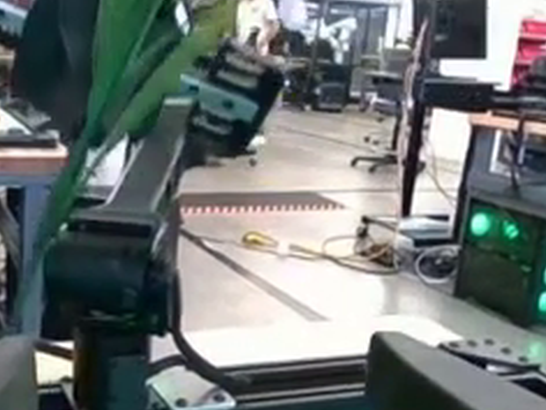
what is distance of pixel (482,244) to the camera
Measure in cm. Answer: 366.4
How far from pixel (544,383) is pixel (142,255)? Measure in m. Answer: 0.388
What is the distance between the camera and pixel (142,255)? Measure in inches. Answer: 18.6
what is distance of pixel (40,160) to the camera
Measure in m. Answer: 1.671
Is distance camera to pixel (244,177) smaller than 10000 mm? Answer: yep
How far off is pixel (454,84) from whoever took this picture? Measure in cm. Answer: 398.3
